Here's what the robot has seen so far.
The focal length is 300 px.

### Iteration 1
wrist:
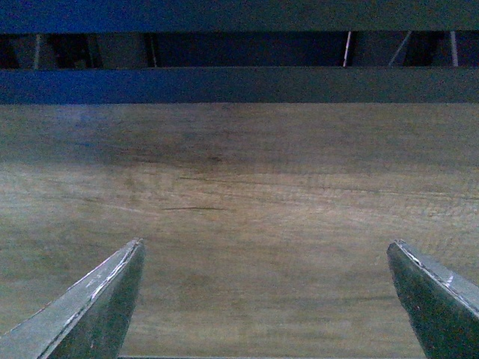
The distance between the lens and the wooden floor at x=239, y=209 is 29.5 cm.

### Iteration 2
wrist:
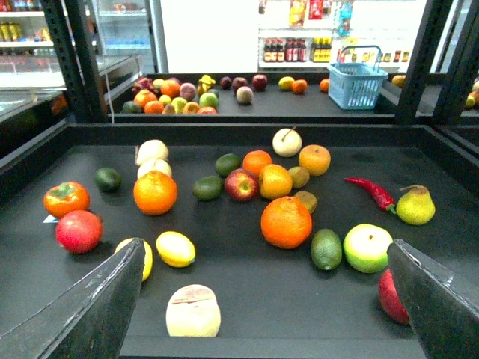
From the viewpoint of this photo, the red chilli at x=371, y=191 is 76.1 cm away.

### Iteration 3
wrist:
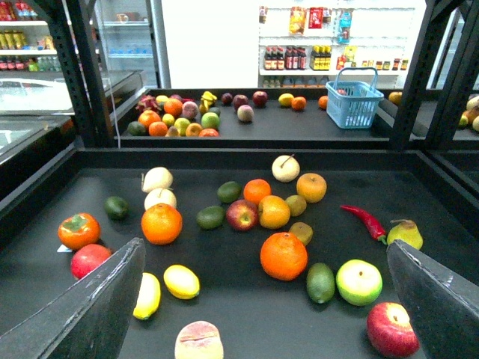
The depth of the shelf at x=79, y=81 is 92.9 cm.

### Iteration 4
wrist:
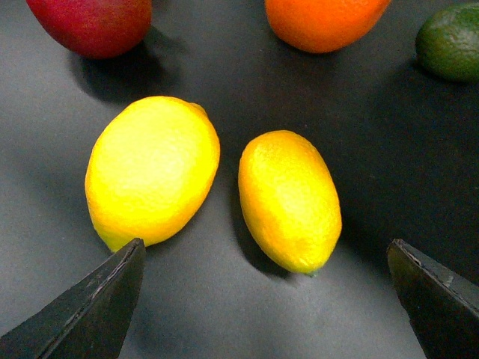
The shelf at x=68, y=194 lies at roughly 18.3 cm from the camera.

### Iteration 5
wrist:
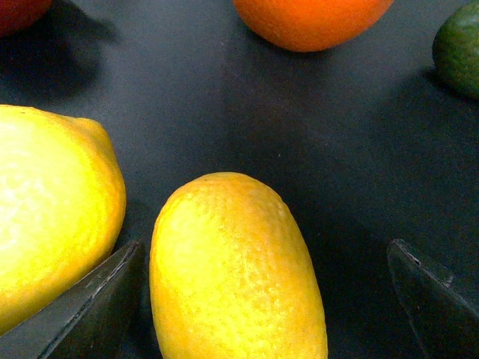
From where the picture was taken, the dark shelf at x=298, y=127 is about 16.0 cm away.
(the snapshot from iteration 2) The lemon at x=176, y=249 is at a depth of 53.9 cm.
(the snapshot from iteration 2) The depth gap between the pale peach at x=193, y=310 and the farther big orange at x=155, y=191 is 25.5 cm.
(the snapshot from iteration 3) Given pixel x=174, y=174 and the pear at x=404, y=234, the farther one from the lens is pixel x=174, y=174.
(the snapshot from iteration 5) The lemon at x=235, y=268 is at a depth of 7.6 cm.
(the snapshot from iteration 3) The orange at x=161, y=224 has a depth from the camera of 68.0 cm.
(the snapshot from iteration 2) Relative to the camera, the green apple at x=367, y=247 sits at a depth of 52.3 cm.
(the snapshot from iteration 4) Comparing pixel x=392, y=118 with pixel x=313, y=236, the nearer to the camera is pixel x=313, y=236.
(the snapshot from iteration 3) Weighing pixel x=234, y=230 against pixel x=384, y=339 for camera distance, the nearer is pixel x=384, y=339.
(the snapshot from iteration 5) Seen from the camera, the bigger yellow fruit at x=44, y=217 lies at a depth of 7.3 cm.
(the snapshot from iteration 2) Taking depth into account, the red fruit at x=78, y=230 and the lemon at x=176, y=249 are 19.3 cm apart.
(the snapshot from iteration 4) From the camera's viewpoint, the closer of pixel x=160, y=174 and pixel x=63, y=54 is pixel x=160, y=174.
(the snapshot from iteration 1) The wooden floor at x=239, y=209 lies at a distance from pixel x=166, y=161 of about 8.4 cm.
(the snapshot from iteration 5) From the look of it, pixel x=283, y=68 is 17.7 cm from the camera.
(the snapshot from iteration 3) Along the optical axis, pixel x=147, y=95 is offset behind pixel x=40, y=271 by 114.3 cm.
